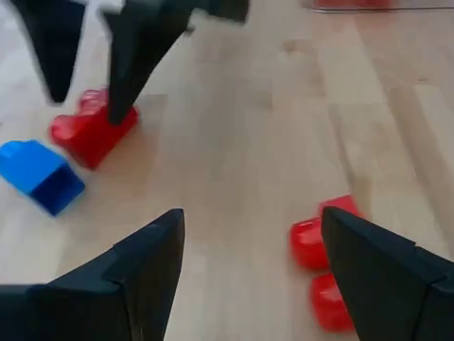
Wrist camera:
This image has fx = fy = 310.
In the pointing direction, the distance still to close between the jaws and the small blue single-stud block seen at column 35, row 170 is 3.4 inches.
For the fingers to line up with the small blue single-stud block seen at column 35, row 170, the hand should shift 5.2 inches left.
